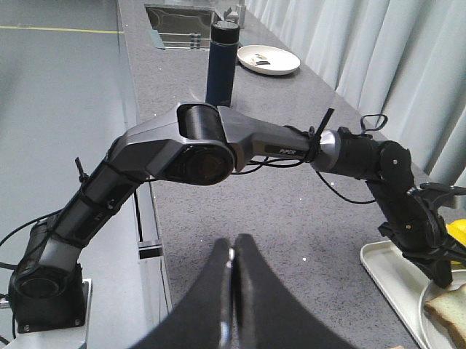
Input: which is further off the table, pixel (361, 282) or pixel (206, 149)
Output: pixel (206, 149)
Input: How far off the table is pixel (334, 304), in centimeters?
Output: 0.0
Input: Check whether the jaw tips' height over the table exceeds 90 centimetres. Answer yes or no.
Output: no
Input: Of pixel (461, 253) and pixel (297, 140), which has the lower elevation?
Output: pixel (461, 253)
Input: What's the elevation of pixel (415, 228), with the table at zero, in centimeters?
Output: 13.6
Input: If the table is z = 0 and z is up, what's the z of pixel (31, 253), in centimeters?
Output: 7.7
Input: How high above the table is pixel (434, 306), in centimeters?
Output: 4.2
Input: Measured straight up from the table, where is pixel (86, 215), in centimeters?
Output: 13.0
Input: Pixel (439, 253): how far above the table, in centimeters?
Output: 11.5
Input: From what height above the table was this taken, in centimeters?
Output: 45.9
